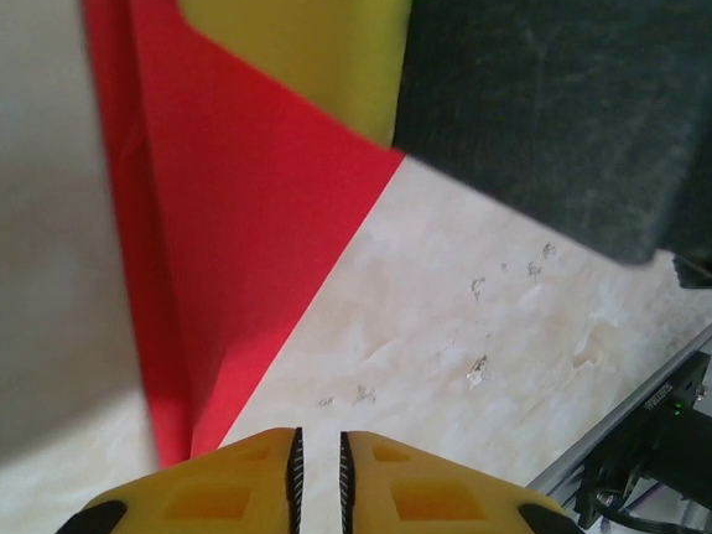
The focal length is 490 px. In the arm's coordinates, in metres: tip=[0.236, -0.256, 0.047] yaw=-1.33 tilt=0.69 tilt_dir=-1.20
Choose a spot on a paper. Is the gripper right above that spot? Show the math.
Paper: at (242, 222)
Spot straight below the gripper: (236, 378)
Error right in the image ≈ 0.003 m
Error up in the image ≈ 0.038 m
Image right, in the arm's axes = (cos(yaw), sin(yaw)) = (cos(-1.33), sin(-1.33)) = (0.238, -0.971)
Image up, in the arm's axes = (-sin(yaw), cos(yaw)) = (0.971, 0.238)
Move = error right * image right + error up * image up = 0.003 * (0.238, -0.971) + 0.038 * (0.971, 0.238) = (0.038, 0.006) m
New position = tip + move = (0.236, -0.256) + (0.038, 0.006) = (0.274, -0.250) m
Distance to move = sqrt(0.038^2 + 0.006^2) = 0.038 m
Lined up (within 0.02 m)? 0.038 >= 0.02, so no
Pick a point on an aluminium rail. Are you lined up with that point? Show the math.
Aluminium rail: at (562, 472)
Spot straight below the gripper: (236, 378)
Error right in the image ≈ 0.219 m
Error up in the image ≈ -0.158 m
Image right, in the arm's axes = (cos(yaw), sin(yaw)) = (cos(-1.33), sin(-1.33)) = (0.238, -0.971)
Image up, in the arm's axes = (-sin(yaw), cos(yaw)) = (0.971, 0.238)
Move = error right * image right + error up * image up = 0.219 * (0.238, -0.971) + (-0.158) * (0.971, 0.238) = (-0.101, -0.250) m
New position = tip + move = (0.236, -0.256) + (-0.101, -0.250) = (0.135, -0.506) m
Distance to move = sqrt((-0.101)^2 + (-0.250)^2) = 0.270 m
Lined up (within 0.02 m)? 0.270 >= 0.02, so no
